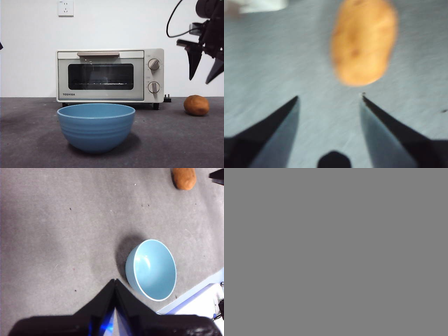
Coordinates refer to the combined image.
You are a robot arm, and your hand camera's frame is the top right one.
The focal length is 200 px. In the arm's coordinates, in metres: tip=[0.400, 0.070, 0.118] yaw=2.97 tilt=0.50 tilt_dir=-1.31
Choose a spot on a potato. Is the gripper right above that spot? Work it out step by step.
Potato: at (364, 38)
Where the gripper would land: (350, 90)
Error right in the picture ≈ 0.019 m
Error up in the picture ≈ 0.053 m
Picture right, in the arm's axes = (cos(yaw), sin(yaw)) = (cos(2.97), sin(2.97)) = (-0.985, 0.171)
Picture up, in the arm's axes = (-sin(yaw), cos(yaw)) = (-0.171, -0.985)
Move = error right × picture right + error up × picture up = 0.019 × (-0.985, 0.171) + 0.053 × (-0.171, -0.985) = (-0.028, -0.049) m
New position = tip + move = (0.400, 0.070) + (-0.028, -0.049) = (0.372, 0.021) m
Distance to move = √((-0.028)² + (-0.049)²) = 0.056 m
Lined up (within 0.02 m)? 0.056 ≥ 0.02, so no
